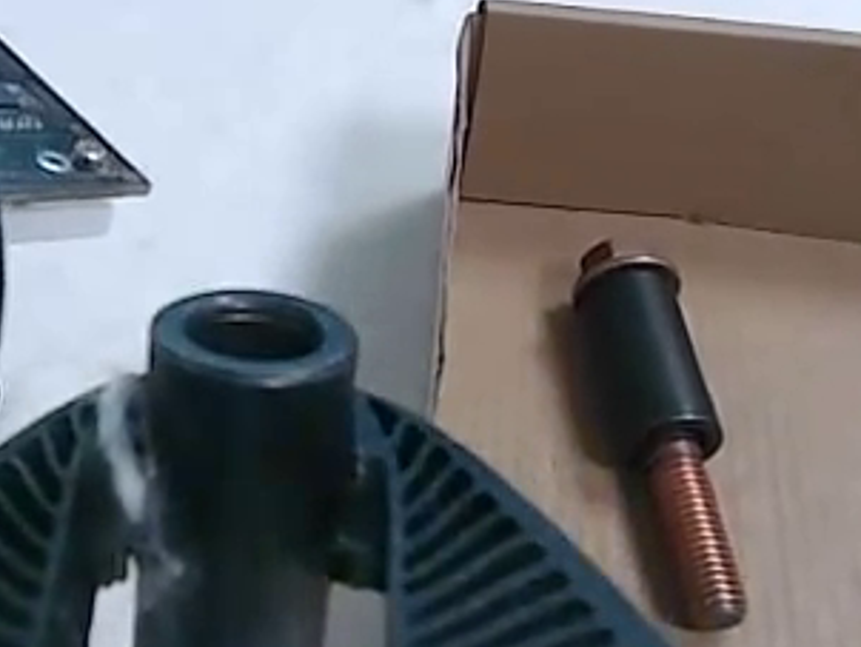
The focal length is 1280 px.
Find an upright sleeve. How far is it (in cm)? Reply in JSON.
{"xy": [252, 380], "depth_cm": 11.2}
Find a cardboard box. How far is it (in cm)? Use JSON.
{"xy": [831, 141], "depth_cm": 30.3}
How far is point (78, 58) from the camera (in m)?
0.38
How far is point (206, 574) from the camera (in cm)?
12.0
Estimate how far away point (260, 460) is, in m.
0.12
